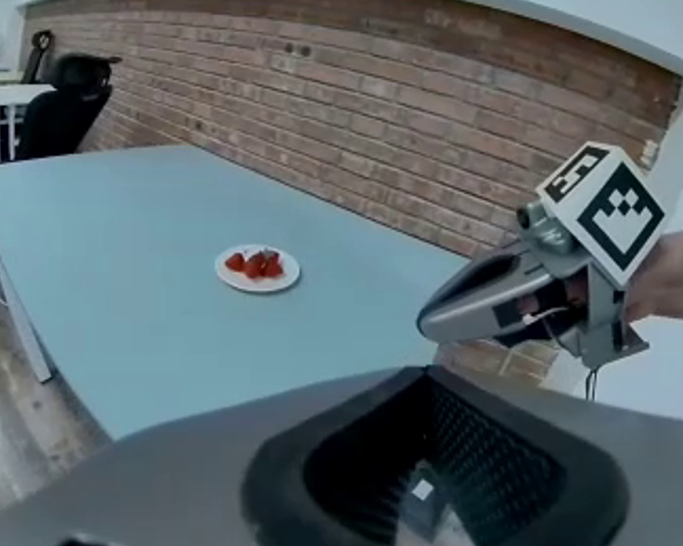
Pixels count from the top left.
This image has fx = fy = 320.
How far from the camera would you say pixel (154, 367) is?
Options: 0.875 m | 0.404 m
0.404 m
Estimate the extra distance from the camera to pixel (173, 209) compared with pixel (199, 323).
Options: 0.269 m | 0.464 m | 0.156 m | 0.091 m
0.269 m
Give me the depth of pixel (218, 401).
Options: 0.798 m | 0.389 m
0.389 m
